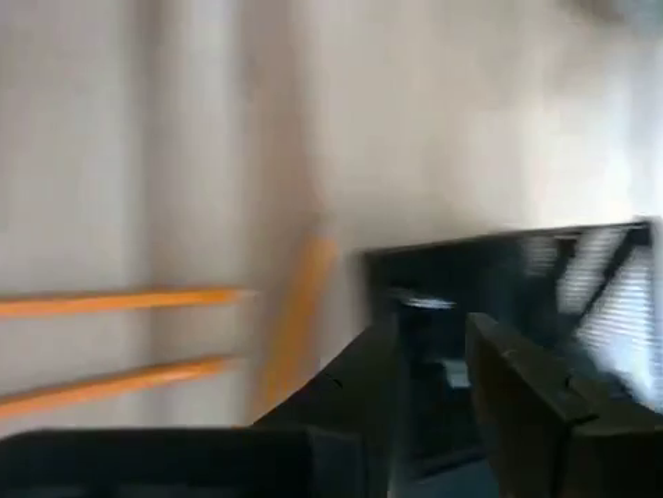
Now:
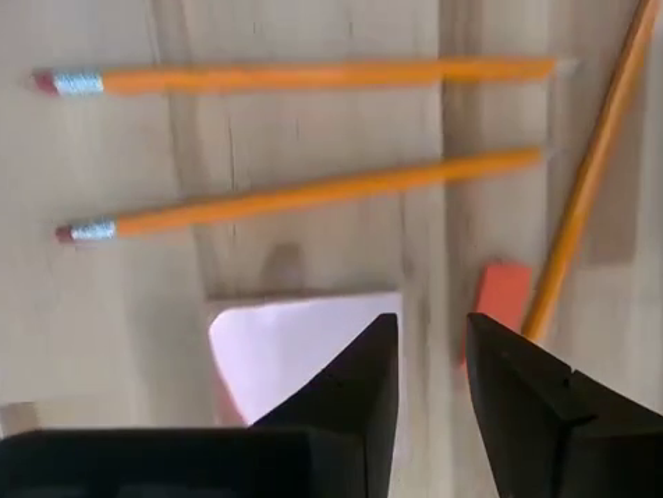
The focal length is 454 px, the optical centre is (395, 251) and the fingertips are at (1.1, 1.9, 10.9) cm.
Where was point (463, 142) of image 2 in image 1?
[162, 354]
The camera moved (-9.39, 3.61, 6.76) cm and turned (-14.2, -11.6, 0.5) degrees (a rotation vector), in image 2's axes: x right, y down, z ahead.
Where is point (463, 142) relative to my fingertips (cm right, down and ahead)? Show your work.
Same point in image 1: (162, 354)
Lens distortion: small
Corrected for the turn = (162, 354) rotated by (14.2, 11.6, -0.5) degrees = (273, 238)
Shift in x = 273 − 463 = -190 px
Pixels from centre = 273 − 395 = -122 px
Depth = (focal length × move right − pixels from centre × move ahead) / shift = (454 × (-9.39) − (-122) × 6.76) / (-190) = (-4263.06 − (-824.72)) / (-190) = -3438.34 / (-190) = 18.1 cm
Right of the camera = (x − centre x) × depth / focal length = (463 − 395) × 18.1 / 454 = 2.7 cm
Down from the camera = (y − centre y) × depth / focal length = (142 − 251) × 18.1 / 454 = -4.3 cm
Offset = (right, down, depth) − fingertips = (2.7, -4.3, 18.1) − (1.1, 1.9, 10.9) = (1.6, -6.2, 7.2) cm
Between the fingers? no
